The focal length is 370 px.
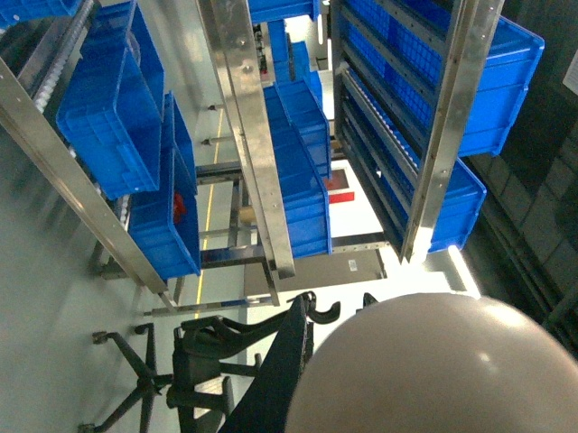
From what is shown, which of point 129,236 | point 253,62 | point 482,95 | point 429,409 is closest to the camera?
point 429,409

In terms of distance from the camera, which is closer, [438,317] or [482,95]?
[438,317]

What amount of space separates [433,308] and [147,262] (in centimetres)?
148.0

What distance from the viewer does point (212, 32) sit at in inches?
30.99

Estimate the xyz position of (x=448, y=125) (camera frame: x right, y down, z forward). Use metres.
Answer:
(0.426, -0.283, 1.032)

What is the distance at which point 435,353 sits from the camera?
2.63 inches

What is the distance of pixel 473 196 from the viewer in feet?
4.342

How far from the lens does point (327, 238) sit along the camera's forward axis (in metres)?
1.438

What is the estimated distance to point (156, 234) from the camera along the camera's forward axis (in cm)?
133.4

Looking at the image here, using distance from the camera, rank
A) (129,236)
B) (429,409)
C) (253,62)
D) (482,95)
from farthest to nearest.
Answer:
(129,236) → (482,95) → (253,62) → (429,409)

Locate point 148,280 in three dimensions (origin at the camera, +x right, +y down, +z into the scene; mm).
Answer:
(-615, 231, 1493)

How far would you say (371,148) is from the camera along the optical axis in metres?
1.739

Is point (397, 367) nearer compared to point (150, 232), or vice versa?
point (397, 367)

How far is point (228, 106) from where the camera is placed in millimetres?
907

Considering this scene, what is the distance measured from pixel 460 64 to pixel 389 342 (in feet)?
3.257

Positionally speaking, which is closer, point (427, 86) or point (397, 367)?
point (397, 367)

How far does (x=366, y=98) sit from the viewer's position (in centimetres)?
172.7

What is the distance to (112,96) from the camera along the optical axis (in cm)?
101.8

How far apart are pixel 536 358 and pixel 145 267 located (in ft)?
4.967

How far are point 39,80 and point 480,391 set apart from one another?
1300 mm

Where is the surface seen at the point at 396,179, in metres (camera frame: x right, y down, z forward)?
(0.420, -0.194, 1.566)

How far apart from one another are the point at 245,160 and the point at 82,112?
0.460 m

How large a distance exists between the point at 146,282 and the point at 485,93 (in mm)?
1386
